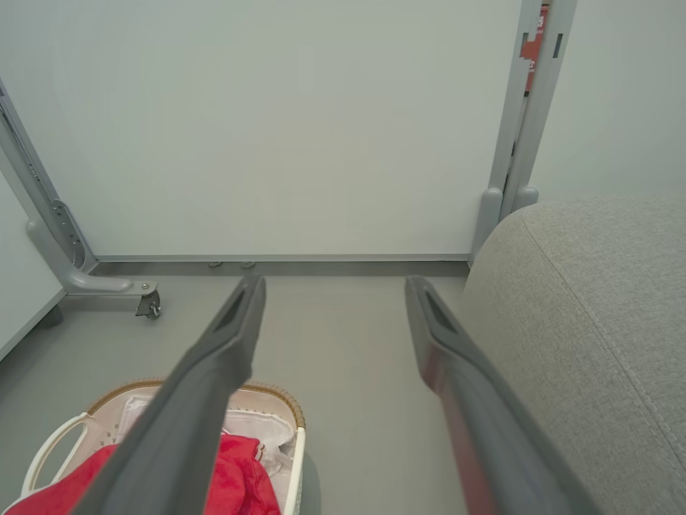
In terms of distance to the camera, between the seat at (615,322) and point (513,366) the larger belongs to point (513,366).
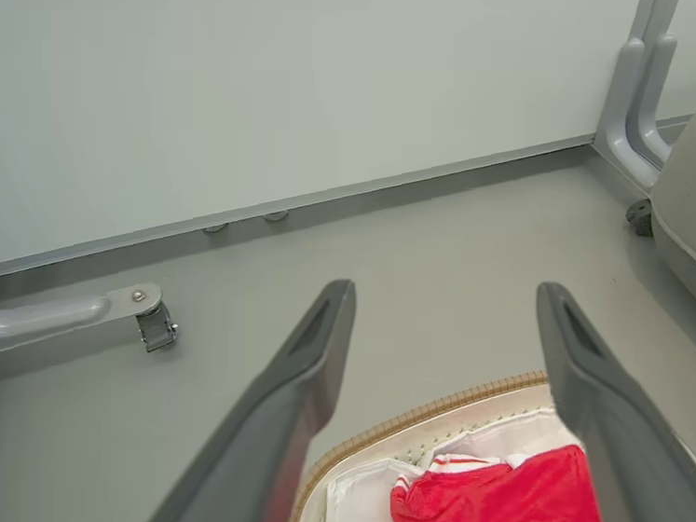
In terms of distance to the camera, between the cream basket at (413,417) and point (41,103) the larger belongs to point (41,103).
